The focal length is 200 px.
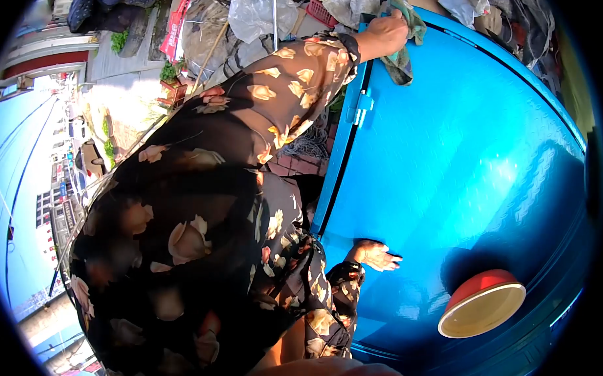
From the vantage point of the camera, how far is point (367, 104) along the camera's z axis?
1.453ft

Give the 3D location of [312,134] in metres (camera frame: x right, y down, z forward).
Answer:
(0.064, -0.310, 1.150)

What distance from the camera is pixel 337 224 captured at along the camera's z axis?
65.6 cm

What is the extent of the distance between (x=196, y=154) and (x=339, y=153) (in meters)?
0.48

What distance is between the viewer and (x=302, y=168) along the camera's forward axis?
132.2cm

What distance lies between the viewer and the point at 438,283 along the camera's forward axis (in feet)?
1.86

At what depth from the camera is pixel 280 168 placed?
1.43 m

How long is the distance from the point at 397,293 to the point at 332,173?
0.57 metres

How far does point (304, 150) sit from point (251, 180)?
1.10 meters

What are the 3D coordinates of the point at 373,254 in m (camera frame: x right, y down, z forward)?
(0.232, 0.216, 0.599)

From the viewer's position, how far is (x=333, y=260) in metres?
0.72

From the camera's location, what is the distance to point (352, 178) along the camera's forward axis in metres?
0.55

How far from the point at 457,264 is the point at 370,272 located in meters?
0.33

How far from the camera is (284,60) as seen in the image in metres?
0.21

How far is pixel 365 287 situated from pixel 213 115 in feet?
2.67

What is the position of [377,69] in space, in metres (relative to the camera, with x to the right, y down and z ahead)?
(0.180, -0.272, 0.389)

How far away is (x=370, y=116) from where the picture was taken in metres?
0.45

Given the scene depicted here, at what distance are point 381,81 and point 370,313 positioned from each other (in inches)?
37.87
